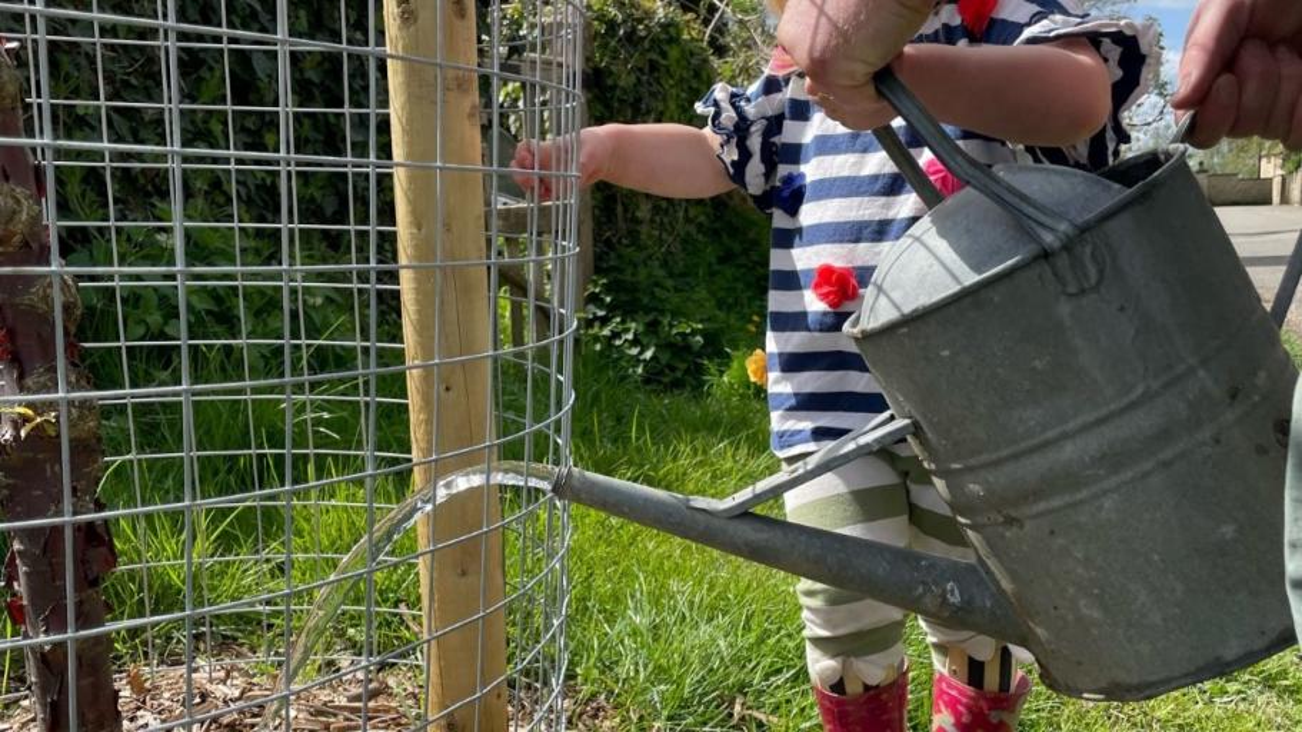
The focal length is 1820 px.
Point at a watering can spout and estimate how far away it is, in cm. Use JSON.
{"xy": [811, 554], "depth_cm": 142.4}
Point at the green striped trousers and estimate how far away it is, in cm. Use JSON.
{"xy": [885, 519], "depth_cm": 180.1}
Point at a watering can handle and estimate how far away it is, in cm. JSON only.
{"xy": [973, 169], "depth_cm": 126.4}
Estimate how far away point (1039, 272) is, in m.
1.252
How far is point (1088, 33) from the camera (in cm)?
163.0
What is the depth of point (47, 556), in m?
1.424
